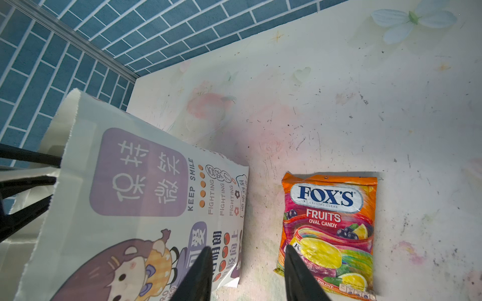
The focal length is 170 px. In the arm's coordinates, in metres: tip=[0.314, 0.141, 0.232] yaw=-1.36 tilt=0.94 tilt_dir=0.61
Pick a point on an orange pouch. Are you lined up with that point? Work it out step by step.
Orange pouch: pixel (328, 217)
Where the gripper would land if it went straight down: (303, 238)
Error right in the image: about 0.036 m
Error up in the image: about 0.025 m
Image right, in the arm's axes = (cos(yaw), sin(yaw)) = (cos(-1.36), sin(-1.36)) = (0.209, -0.978)
Image up, in the arm's axes = (-sin(yaw), cos(yaw)) = (0.978, 0.209)
Move = error right * image right + error up * image up = 0.036 * (0.209, -0.978) + 0.025 * (0.978, 0.209) = (0.032, -0.030) m
New position = tip + move = (0.314, 0.141) + (0.032, -0.030) = (0.346, 0.111) m
Length of the move = sqrt(0.032^2 + (-0.030)^2) = 0.044 m
Lined up (within 0.02 m)? 0.044 >= 0.02, so no
